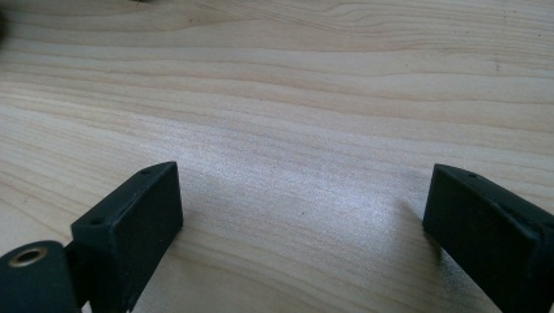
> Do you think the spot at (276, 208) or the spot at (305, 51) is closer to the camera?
The spot at (276, 208)
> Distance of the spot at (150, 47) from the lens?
11.9 cm
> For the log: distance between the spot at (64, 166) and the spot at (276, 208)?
7.3 cm
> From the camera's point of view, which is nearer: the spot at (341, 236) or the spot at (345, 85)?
The spot at (341, 236)
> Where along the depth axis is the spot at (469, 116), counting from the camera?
9.7 cm
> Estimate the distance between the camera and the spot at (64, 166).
9.4 cm
